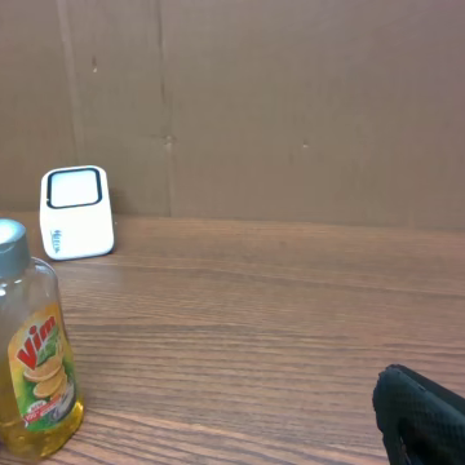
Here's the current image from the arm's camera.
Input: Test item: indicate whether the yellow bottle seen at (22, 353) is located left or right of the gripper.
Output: left
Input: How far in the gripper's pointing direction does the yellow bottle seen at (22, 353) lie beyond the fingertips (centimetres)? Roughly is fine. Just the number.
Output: 13
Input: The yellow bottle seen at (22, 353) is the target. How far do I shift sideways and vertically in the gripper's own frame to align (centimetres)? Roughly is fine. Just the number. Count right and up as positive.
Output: (-9, -10)
